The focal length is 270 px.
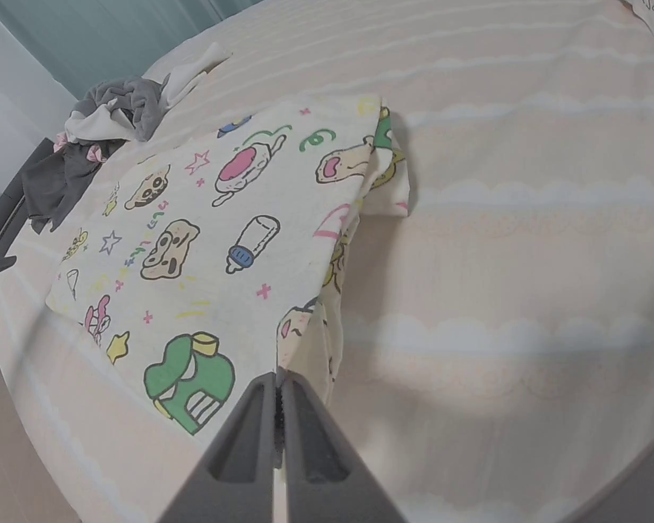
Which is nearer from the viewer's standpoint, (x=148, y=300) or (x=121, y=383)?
(x=148, y=300)

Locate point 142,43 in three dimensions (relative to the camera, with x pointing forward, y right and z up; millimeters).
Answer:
(1150, -1108, 1376)

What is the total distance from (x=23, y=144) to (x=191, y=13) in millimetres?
1785

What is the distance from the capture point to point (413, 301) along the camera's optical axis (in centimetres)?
13.4

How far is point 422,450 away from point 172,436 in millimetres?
134

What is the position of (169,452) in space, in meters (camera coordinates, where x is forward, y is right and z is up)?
(0.127, -0.086, -0.116)

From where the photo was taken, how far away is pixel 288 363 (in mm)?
90

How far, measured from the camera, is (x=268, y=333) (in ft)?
0.336

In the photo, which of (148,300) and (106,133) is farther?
(106,133)

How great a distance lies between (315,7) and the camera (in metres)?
0.456

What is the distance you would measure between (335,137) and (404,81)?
12.8cm

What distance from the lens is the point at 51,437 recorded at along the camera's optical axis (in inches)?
5.92

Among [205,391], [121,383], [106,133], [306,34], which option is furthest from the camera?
[106,133]

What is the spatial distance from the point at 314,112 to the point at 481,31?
23.2 centimetres

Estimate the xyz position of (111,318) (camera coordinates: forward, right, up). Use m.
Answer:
(0.133, -0.127, -0.038)

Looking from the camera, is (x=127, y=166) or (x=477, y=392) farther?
(x=127, y=166)

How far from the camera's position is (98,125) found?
405 mm

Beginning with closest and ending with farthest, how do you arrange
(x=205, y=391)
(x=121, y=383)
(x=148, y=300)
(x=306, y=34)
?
(x=205, y=391) < (x=148, y=300) < (x=121, y=383) < (x=306, y=34)

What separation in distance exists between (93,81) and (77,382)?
2.471 metres

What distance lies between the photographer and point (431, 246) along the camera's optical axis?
144 millimetres

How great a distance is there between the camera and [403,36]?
255mm

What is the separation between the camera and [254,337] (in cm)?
10.3

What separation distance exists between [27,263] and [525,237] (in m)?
0.782
